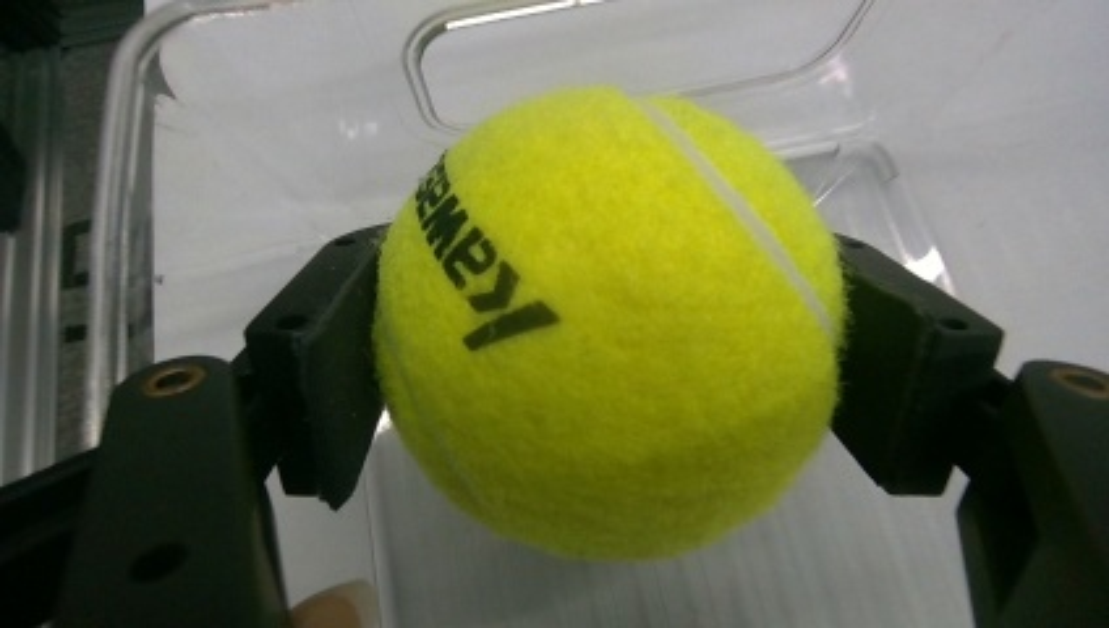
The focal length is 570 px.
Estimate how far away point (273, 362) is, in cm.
7.2
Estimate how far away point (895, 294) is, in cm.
8.0
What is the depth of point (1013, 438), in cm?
6.5
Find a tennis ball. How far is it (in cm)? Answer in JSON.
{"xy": [610, 315], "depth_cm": 5.0}
